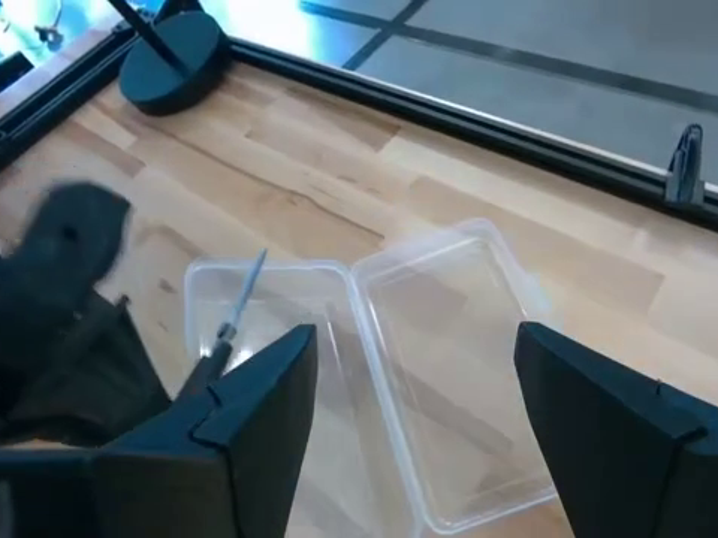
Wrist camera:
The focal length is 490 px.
Q1. How would the gripper need to translate, in its own coordinates, for its tips to touch the supply box at (x=355, y=359)?
(a) 32 millimeters to the right, 144 millimeters down, 236 millimeters forward (b) 32 millimeters to the left, 144 millimeters up, 236 millimeters forward (c) 32 millimeters to the left, 144 millimeters down, 236 millimeters forward (d) 32 millimeters to the right, 144 millimeters up, 236 millimeters forward
A1. (c) 32 millimeters to the left, 144 millimeters down, 236 millimeters forward

